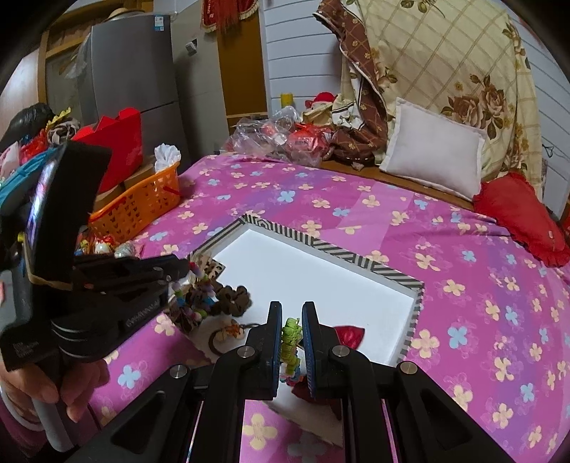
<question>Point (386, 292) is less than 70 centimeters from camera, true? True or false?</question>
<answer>True.</answer>
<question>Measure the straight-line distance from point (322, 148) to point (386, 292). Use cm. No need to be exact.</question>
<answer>Roughly 68 centimeters.</answer>
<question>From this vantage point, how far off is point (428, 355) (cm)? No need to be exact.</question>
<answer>Roughly 21 centimeters.</answer>
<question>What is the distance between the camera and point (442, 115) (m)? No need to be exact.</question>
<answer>Roughly 0.61 meters.</answer>
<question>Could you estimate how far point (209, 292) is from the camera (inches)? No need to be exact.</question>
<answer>Roughly 11 inches.</answer>
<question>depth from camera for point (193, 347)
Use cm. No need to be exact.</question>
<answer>Roughly 25 centimeters.</answer>
